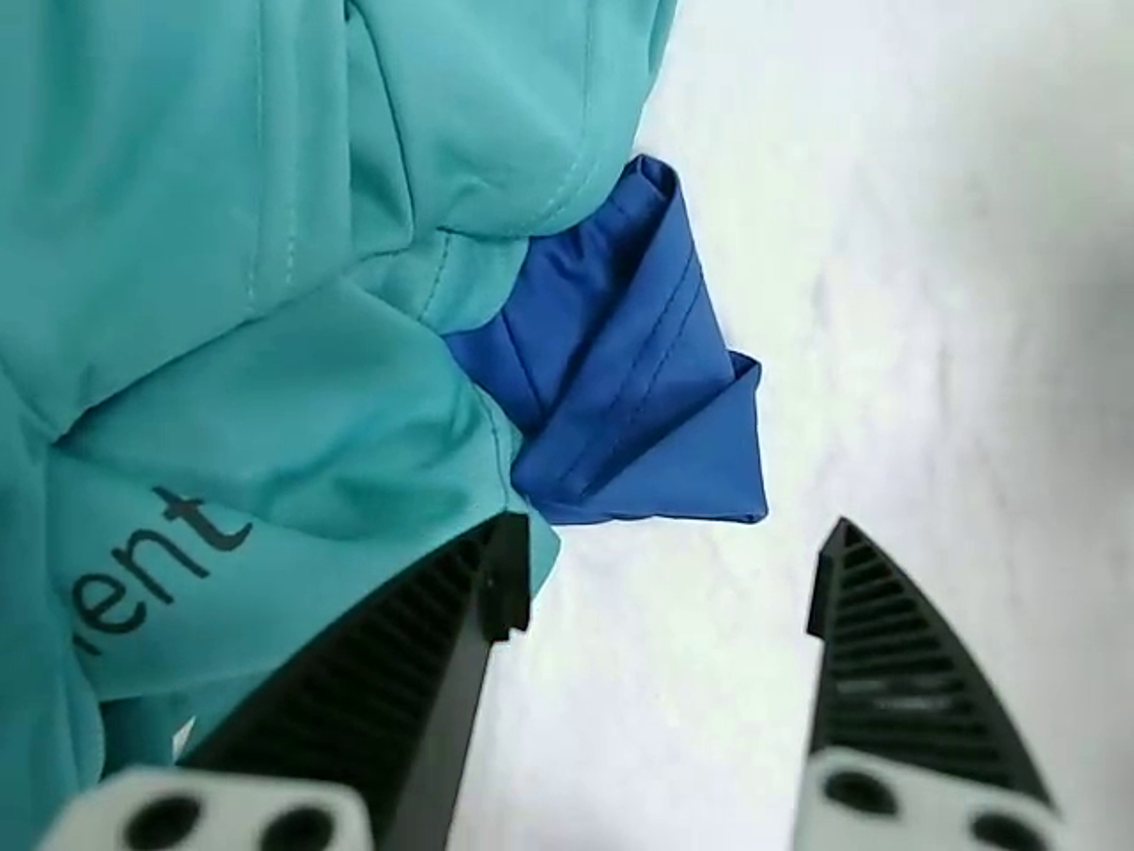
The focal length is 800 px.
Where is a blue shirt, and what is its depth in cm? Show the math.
Pixel: (631, 399)
Opposite edges: (510, 418), (718, 329)
Size in the image = sqrt((718 - 510)**2 + (418 - 329)**2) = 226 px
Actual size ~ 5.5 cm
Depth = focal length * actual size / size in the image = 800 * 5.5 / 226 = 19.5 cm
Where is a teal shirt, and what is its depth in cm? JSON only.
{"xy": [250, 265], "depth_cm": 13.1}
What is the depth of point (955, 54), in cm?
19.2
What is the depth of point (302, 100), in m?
0.140
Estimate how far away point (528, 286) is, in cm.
19.3
